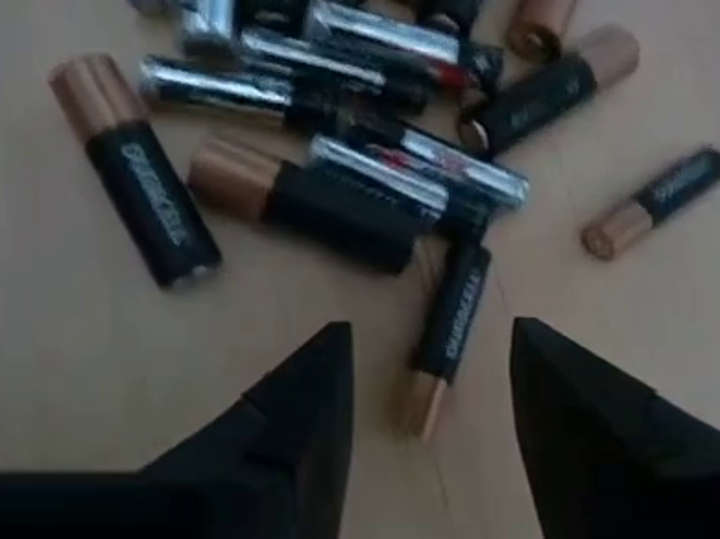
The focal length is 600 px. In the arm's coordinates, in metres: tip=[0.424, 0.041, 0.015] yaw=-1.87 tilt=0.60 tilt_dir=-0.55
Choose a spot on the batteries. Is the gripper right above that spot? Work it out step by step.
Batteries: pixel (320, 89)
Where the gripper would land: (394, 346)
Offset right in the picture ≈ -0.017 m
Offset up in the picture ≈ 0.056 m
Picture right, in the arm's axes = (cos(yaw), sin(yaw)) = (cos(-1.87), sin(-1.87)) = (-0.295, -0.956)
Picture up, in the arm's axes = (-sin(yaw), cos(yaw)) = (0.956, -0.295)
Move = offset right × picture right + offset up × picture up = -0.017 × (-0.295, -0.956) + 0.056 × (0.956, -0.295) = (0.059, 0.000) m
Goal = tip + move = (0.424, 0.041) + (0.059, 0.000) = (0.483, 0.041) m
Distance to move = √(0.059² + 0.000²) = 0.059 m
Lined up (within 0.02 m)? 0.059 ≥ 0.02, so no
